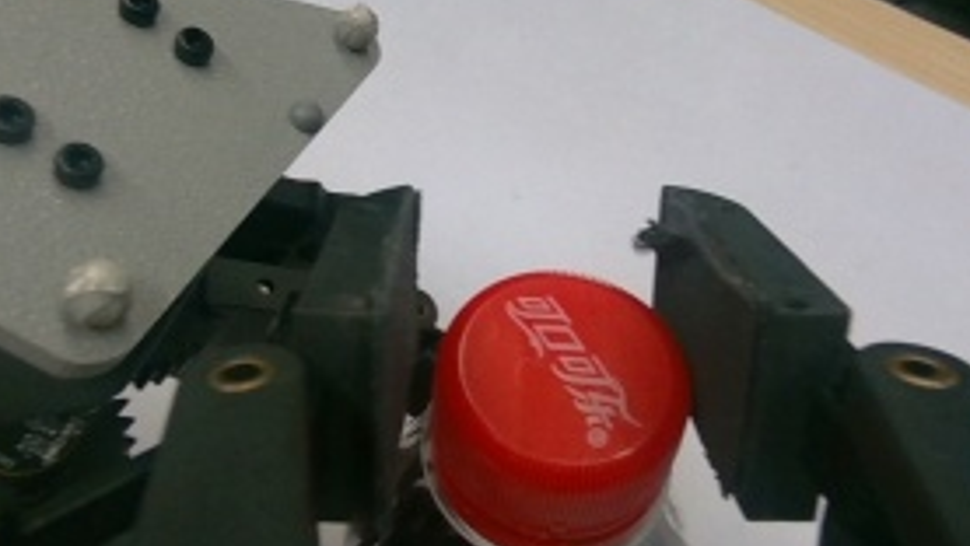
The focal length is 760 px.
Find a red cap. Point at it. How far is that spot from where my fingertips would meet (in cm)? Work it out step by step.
Where the fingertips would meet: at (531, 246), depth ≈ 11.2 cm
Red cap: at (558, 407), depth ≈ 8.0 cm
Forward = object depth - fingertip depth = 8.0 - 11.2 = -3.2 cm
Right of the fingertips ≈ 0.0 cm
Down from the fingertips ≈ 1.5 cm
Distance = √(forward² + right² + down²) = √((-3.2)² + 0.0² + 1.5²) = 3.5 cm
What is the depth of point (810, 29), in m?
0.45
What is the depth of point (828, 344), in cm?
7.2
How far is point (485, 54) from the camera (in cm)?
43.6
